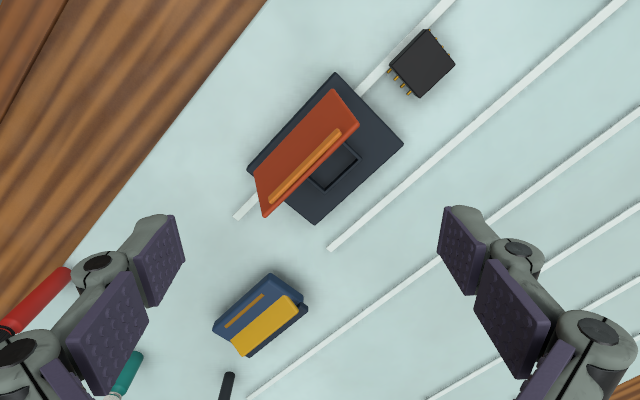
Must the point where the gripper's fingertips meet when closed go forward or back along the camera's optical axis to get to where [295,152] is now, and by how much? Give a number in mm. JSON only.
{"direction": "forward", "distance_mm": 212}

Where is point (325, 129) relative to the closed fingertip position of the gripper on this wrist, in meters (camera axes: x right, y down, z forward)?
(0.009, -0.083, 0.192)

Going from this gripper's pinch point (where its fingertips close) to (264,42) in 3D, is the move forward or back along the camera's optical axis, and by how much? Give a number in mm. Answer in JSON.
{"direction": "forward", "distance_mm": 229}

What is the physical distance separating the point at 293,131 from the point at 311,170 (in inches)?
2.94

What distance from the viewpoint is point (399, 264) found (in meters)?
0.508

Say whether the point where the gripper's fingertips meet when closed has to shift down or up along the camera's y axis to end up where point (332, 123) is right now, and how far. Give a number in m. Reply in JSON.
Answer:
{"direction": "up", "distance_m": 0.088}

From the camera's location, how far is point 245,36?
1.198 feet

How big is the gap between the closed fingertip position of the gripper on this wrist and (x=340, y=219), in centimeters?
33.3

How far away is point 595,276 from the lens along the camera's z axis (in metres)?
0.525

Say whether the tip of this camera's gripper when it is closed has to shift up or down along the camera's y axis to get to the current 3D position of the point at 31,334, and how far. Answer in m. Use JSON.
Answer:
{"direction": "down", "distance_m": 0.019}

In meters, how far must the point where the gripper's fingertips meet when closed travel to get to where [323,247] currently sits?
0.357

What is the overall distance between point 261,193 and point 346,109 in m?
0.126

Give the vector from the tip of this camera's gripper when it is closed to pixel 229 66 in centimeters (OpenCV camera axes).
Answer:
(-9.8, -16.3, 23.9)

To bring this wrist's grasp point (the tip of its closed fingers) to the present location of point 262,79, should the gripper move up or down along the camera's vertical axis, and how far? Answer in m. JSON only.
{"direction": "up", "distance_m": 0.151}

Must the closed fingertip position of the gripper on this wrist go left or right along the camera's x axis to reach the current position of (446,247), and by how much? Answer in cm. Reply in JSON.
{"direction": "right", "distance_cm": 5.4}

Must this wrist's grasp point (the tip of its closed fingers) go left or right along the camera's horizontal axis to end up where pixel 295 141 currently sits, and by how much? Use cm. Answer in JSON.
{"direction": "left", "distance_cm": 2.3}

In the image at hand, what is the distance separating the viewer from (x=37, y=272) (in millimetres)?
538

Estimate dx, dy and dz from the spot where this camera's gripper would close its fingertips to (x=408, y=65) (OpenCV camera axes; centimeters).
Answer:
(9.8, -15.6, 21.8)

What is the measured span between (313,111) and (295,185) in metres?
0.090

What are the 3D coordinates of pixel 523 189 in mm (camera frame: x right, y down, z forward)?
(275, -14, 455)
